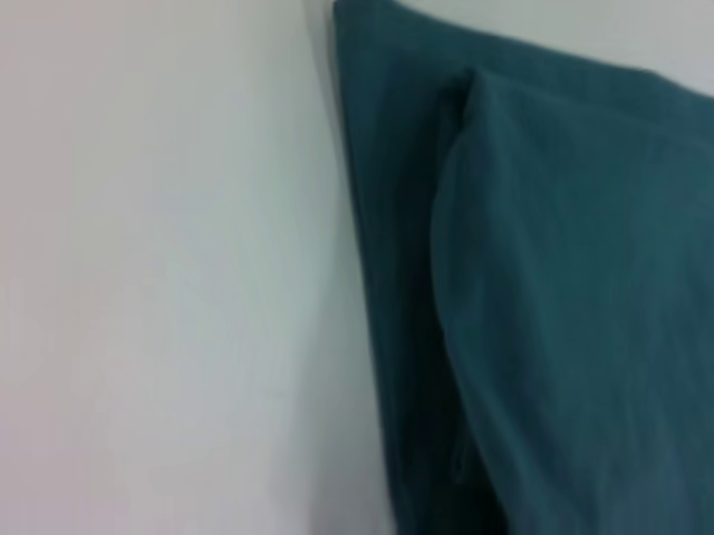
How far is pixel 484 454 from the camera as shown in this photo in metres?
0.199

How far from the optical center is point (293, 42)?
0.253 meters

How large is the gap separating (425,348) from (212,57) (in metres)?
0.123

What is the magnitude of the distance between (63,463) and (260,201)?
98mm

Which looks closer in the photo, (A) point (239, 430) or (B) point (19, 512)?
(B) point (19, 512)

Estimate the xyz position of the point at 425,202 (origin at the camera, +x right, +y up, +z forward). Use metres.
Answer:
(0.027, 0.025, 0.241)

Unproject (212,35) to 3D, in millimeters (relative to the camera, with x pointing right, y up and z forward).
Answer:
(-47, 82, 237)

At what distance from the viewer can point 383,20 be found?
0.270 m

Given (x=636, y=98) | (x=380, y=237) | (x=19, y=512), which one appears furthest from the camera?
(x=636, y=98)

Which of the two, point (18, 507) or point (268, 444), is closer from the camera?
point (18, 507)

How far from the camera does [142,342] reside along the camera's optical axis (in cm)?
19.2

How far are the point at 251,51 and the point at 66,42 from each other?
62mm

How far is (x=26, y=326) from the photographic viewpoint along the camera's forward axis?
180 mm

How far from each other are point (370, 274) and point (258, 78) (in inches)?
3.16

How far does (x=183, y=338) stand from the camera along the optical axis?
7.77 inches

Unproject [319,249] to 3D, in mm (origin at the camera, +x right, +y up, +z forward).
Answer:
(-10, 8, 228)

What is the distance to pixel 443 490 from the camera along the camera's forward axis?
208mm

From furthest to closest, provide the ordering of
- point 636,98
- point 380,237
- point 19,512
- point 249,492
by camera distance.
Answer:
point 636,98
point 380,237
point 249,492
point 19,512

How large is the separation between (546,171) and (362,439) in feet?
0.406

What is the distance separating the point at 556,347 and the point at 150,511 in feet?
0.435

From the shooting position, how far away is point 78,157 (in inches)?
7.91

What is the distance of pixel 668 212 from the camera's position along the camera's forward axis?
0.291m
